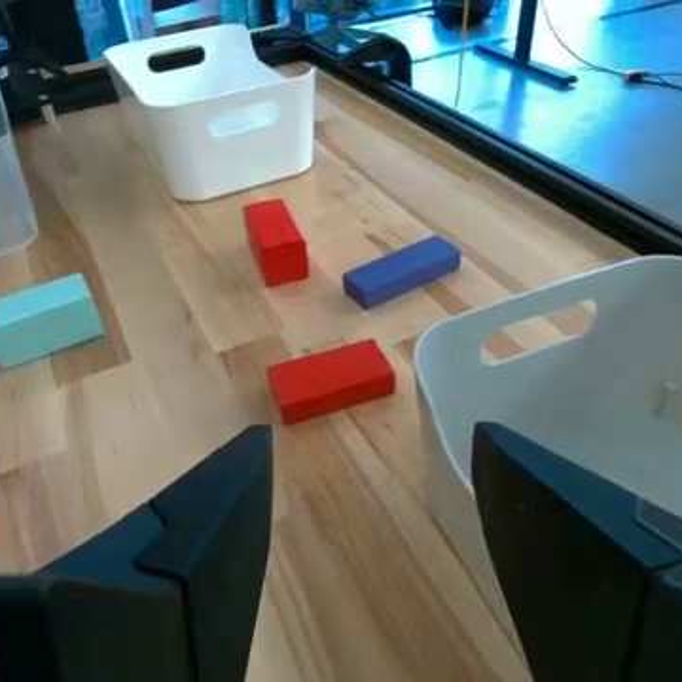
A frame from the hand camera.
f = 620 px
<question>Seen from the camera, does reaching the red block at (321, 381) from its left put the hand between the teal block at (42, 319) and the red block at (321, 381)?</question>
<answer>yes</answer>
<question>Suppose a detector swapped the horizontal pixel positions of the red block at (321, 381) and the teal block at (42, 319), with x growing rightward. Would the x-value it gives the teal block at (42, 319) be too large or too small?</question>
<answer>too large</answer>
